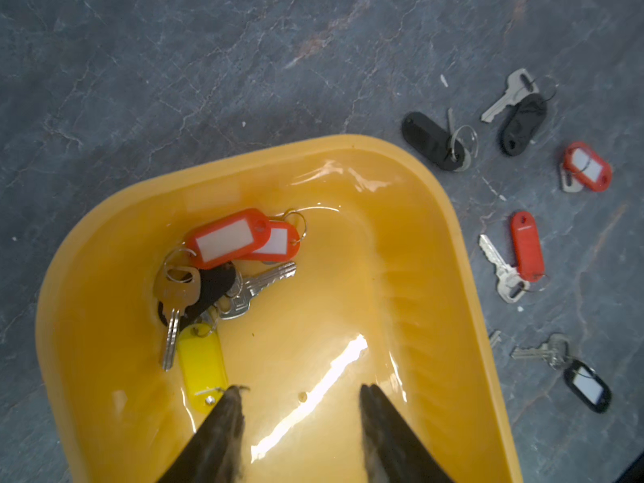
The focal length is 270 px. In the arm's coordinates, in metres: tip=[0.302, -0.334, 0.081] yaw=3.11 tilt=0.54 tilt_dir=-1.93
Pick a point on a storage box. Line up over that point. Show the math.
Storage box: pixel (85, 356)
Spot straight below the gripper: (280, 336)
Gap right in the picture: about -0.079 m
Gap up in the picture: about 0.011 m (measured parallel to the ground, though from here the point appears below the landing spot)
Picture right, in the arm's axes = (cos(yaw), sin(yaw)) = (cos(3.11), sin(3.11)) = (-1.000, 0.032)
Picture up, in the arm's axes = (-sin(yaw), cos(yaw)) = (-0.032, -1.000)
Move = gap right * picture right + gap up * picture up = -0.079 * (-1.000, 0.032) + 0.011 * (-0.032, -1.000) = (0.079, -0.014) m
Target = tip + move = (0.302, -0.334) + (0.079, -0.014) = (0.381, -0.348) m
Distance to move = sqrt(0.079^2 + (-0.014)^2) = 0.080 m
Lined up already (within 0.02 m)? 0.080 >= 0.02, so no
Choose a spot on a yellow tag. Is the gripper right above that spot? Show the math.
Yellow tag: pixel (201, 359)
Spot straight below the gripper: (280, 336)
Gap right in the picture: about -0.045 m
Gap up in the picture: about -0.008 m
Picture right, in the arm's axes = (cos(yaw), sin(yaw)) = (cos(3.11), sin(3.11)) = (-1.000, 0.032)
Picture up, in the arm's axes = (-sin(yaw), cos(yaw)) = (-0.032, -1.000)
Move = gap right * picture right + gap up * picture up = -0.045 * (-1.000, 0.032) + (-0.008) * (-0.032, -1.000) = (0.045, 0.007) m
Target = tip + move = (0.302, -0.334) + (0.045, 0.007) = (0.347, -0.327) m
Distance to move = sqrt(0.045^2 + 0.007^2) = 0.046 m
Lined up (within 0.02 m)? 0.046 >= 0.02, so no
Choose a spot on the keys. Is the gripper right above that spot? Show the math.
Keys: pixel (219, 275)
Spot straight below the gripper: (280, 336)
Gap right in the picture: about -0.035 m
Gap up in the picture: about 0.036 m
Picture right, in the arm's axes = (cos(yaw), sin(yaw)) = (cos(3.11), sin(3.11)) = (-1.000, 0.032)
Picture up, in the arm's axes = (-sin(yaw), cos(yaw)) = (-0.032, -1.000)
Move = gap right * picture right + gap up * picture up = -0.035 * (-1.000, 0.032) + 0.036 * (-0.032, -1.000) = (0.034, -0.037) m
Target = tip + move = (0.302, -0.334) + (0.034, -0.037) = (0.336, -0.371) m
Distance to move = sqrt(0.034^2 + (-0.037)^2) = 0.050 m
Lined up (within 0.02 m)? 0.050 >= 0.02, so no
